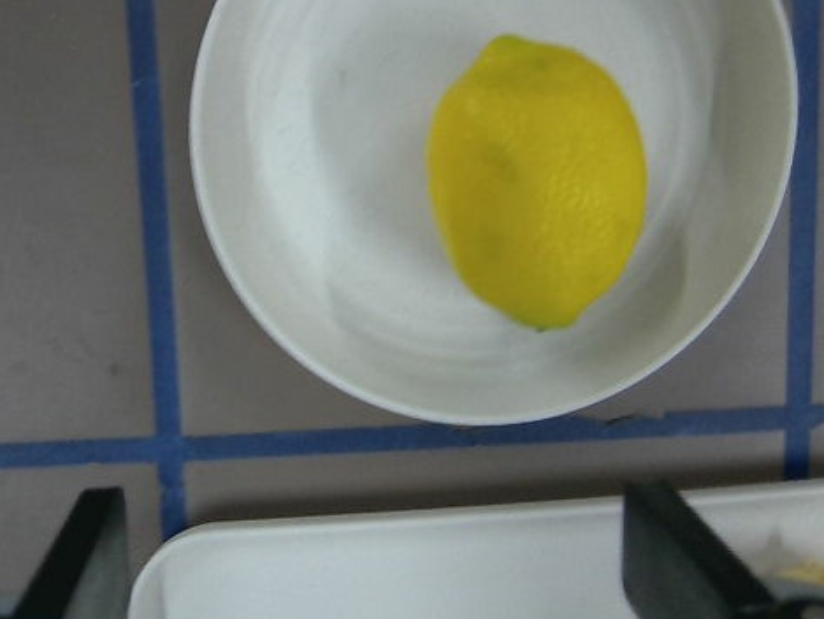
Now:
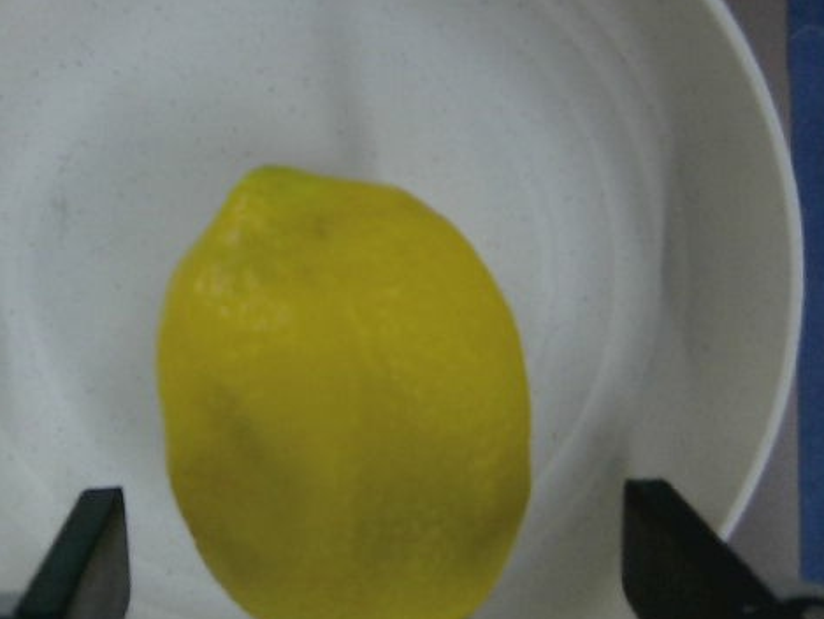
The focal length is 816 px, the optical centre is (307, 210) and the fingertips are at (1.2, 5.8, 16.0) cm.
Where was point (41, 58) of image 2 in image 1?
out of view
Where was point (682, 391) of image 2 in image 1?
[719, 197]
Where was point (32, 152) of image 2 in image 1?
[327, 38]
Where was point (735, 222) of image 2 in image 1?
[757, 90]
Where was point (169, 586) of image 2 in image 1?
[392, 321]
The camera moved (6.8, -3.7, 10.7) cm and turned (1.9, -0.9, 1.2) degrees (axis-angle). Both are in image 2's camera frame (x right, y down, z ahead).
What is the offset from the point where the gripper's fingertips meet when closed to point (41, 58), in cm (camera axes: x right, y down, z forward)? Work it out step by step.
Same point in image 1: out of view, so can't triangulate
Estimated depth ~ 16.9 cm
Right of the camera = (x - centre x) * depth / focal length = (41 - 307) * 16.9 / 816 = -5.5 cm
Down from the camera = (y - centre y) * depth / focal length = (58 - 210) * 16.9 / 816 = -3.1 cm
Offset = (right, down, depth) - fingertips = (-5.5, -3.1, 16.9) - (1.2, 5.8, 16.0) = (-6.7, -8.9, 0.9) cm
Is that point where the fingertips would close? no
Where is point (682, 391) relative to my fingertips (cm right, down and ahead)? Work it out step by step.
Same point in image 1: (719, 197)
Lens distortion: small
Without the rotation = (719, 197) rotated by (-1.9, 0.9, -1.2) degrees = (735, 215)
Parallax in y = 215 - 391 = -176 px
Pixels from centre = 215 - 210 = 5 px
Depth = (focal length * move down - pixels from centre * move ahead) / parallax = (816 * (-3.7) - 5 * 10.7) / (-176) = (-3019.2 - 53.5) / (-176) = -3072.7 / (-176) = 17.5 cm
Right of the camera = (x - centre x) * depth / focal length = (682 - 307) * 17.5 / 816 = 8.0 cm
Down from the camera = (y - centre y) * depth / focal length = (391 - 210) * 17.5 / 816 = 3.9 cm
Offset = (right, down, depth) - fingertips = (8.0, 3.9, 17.5) - (1.2, 5.8, 16.0) = (6.8, -1.9, 1.5) cm
Is that point where the fingertips would close? no
